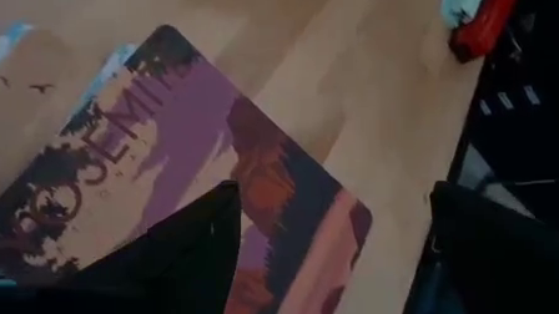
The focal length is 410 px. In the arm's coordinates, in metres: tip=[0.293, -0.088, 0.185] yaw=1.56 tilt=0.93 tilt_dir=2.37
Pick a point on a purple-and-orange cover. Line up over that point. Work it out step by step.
Purple-and-orange cover: pixel (146, 187)
Where the gripper would land: (128, 219)
Offset right in the picture ≈ 0.007 m
Offset up in the picture ≈ 0.017 m
Picture right, in the arm's axes = (cos(yaw), sin(yaw)) = (cos(1.56), sin(1.56)) = (0.011, 1.000)
Picture up, in the arm's axes = (-sin(yaw), cos(yaw)) = (-1.000, 0.011)
Move = offset right × picture right + offset up × picture up = 0.007 × (0.011, 1.000) + 0.017 × (-1.000, 0.011) = (-0.017, 0.007) m
Target = tip + move = (0.293, -0.088) + (-0.017, 0.007) = (0.276, -0.081) m
Length of the move = √((-0.017)² + 0.007²) = 0.018 m
Lined up already (within 0.02 m)? 0.018 < 0.02, so yes
